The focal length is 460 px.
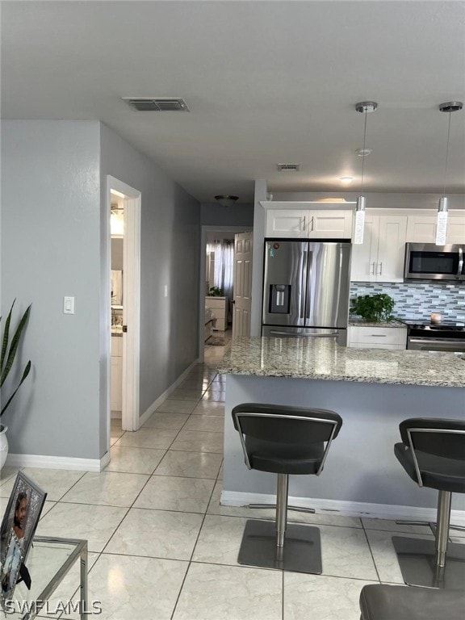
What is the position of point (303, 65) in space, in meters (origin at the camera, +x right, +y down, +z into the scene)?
(0.33, -1.15, 2.17)

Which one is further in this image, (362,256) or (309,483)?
(362,256)

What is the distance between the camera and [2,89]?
8.54 ft

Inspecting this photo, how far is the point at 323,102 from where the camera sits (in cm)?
263

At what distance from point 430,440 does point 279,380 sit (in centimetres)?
97

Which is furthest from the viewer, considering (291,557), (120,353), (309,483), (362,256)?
(362,256)

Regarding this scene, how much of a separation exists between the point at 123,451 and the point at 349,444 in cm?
187

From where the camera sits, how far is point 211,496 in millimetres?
3014

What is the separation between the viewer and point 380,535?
2621mm

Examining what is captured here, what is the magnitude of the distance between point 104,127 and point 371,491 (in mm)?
2971

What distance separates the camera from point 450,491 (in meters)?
2.13

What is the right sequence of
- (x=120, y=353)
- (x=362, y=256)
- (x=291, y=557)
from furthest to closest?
(x=362, y=256)
(x=120, y=353)
(x=291, y=557)

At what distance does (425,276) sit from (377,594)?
13.8 ft

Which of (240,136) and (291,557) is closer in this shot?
(291,557)

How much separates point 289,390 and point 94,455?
1.57 metres

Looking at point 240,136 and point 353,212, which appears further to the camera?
point 353,212

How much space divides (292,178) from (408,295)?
2005 millimetres

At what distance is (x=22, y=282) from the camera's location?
3.28 metres

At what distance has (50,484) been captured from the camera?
3121 mm

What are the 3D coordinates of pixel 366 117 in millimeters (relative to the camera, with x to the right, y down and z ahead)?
(835, -1196, 2846)

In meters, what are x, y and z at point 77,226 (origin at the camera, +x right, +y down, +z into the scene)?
(-1.08, -0.59, 3.21)

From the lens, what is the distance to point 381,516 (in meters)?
2.80

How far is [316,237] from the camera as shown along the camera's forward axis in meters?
4.99
